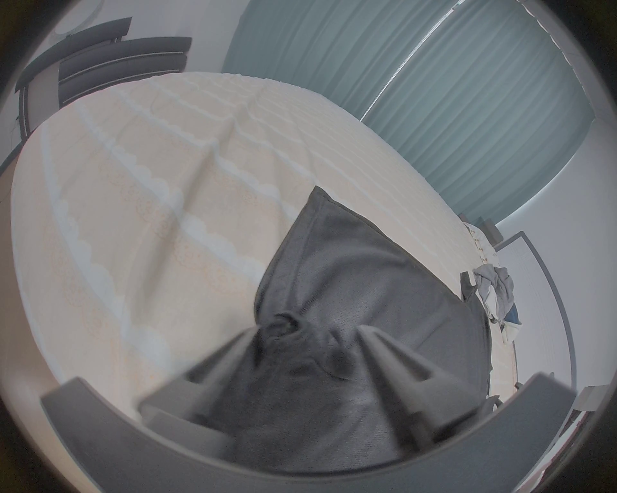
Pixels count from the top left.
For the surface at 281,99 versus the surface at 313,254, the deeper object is the surface at 281,99.
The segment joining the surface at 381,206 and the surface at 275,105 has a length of 14 inches.
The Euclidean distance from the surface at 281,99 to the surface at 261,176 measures 16 inches.
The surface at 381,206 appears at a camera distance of 11 inches.
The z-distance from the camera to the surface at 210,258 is 4 inches.
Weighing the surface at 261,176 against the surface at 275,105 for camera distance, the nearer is the surface at 261,176.
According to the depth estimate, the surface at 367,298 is 6 inches from the camera.
